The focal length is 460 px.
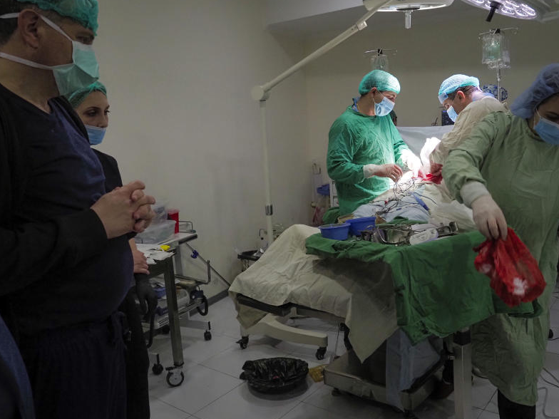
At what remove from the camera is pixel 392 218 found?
209 cm

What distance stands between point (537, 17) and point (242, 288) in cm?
163

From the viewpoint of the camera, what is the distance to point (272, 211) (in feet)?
10.5

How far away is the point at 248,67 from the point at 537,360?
11.4ft

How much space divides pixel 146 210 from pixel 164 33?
277 cm

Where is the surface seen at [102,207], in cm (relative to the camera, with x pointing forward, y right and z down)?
(98, -37, -1)

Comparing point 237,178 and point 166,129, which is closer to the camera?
point 166,129

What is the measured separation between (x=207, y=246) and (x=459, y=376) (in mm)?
2588

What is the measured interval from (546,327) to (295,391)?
1.33 m

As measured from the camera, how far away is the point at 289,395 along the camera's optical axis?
8.09 feet

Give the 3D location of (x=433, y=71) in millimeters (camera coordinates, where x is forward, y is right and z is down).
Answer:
(4570, 1555, -1396)

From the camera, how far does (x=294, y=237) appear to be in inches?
86.4

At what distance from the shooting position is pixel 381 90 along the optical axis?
2.84m

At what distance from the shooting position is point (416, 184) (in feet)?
8.80

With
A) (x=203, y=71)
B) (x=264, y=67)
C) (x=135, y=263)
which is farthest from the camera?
(x=264, y=67)

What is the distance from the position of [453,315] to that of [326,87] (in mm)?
4037

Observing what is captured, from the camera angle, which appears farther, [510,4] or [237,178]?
[237,178]

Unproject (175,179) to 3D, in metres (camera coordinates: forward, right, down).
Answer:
(3.58, -0.81, -0.24)

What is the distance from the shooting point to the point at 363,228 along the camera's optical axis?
72.6 inches

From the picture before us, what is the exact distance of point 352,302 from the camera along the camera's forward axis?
66.6 inches

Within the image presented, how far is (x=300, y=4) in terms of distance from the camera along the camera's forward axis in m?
4.23

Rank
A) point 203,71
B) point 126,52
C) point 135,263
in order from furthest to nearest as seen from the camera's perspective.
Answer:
point 203,71
point 126,52
point 135,263

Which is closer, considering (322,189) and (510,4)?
(510,4)
